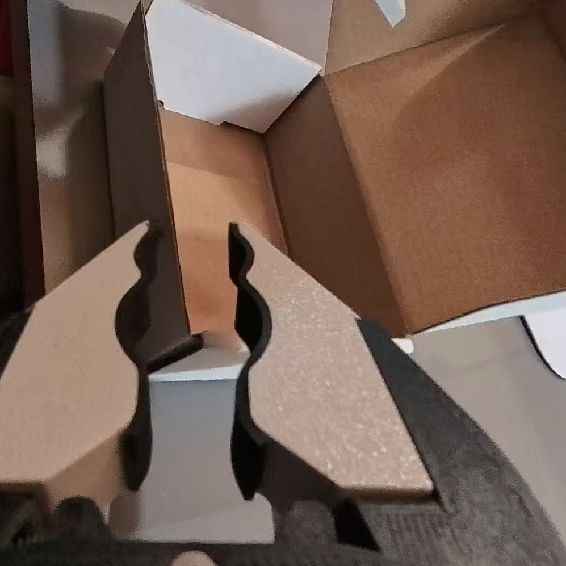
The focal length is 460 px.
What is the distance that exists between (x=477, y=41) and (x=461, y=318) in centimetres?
14.4

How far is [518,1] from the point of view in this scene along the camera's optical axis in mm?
240

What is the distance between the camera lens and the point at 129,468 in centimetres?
7.1

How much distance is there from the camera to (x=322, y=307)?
0.100 meters

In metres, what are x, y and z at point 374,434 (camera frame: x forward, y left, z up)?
(0.075, -0.013, -0.023)

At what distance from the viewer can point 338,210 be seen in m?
0.240

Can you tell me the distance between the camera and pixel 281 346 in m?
0.089

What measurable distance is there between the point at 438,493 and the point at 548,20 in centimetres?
24.8

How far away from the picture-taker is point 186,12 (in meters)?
0.188

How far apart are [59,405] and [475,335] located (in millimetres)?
331

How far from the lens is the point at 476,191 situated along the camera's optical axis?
226mm

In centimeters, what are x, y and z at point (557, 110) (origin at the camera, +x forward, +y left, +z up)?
(23.0, -11.8, 7.8)

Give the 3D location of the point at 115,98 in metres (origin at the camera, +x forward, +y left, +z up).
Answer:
(0.194, 0.077, 0.084)

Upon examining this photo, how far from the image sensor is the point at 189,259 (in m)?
0.208

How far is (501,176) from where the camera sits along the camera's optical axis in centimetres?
22.6
